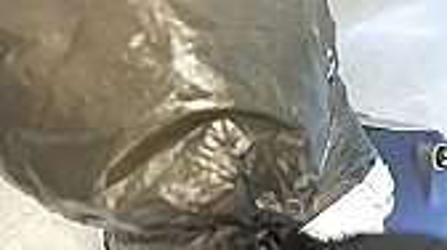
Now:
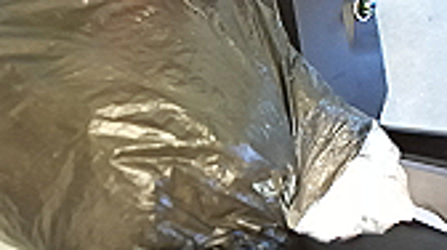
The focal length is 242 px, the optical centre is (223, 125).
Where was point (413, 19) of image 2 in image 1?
out of view
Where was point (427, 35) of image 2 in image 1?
out of view
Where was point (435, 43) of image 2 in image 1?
out of view
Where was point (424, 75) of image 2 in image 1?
out of view
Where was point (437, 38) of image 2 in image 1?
out of view
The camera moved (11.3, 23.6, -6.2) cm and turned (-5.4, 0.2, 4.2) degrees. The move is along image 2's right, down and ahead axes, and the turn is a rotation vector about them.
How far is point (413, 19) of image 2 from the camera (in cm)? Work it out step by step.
In image 1: out of view, so can't triangulate
Depth ≈ 103.6 cm
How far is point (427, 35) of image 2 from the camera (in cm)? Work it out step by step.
In image 1: out of view, so can't triangulate
Depth ≈ 107.1 cm
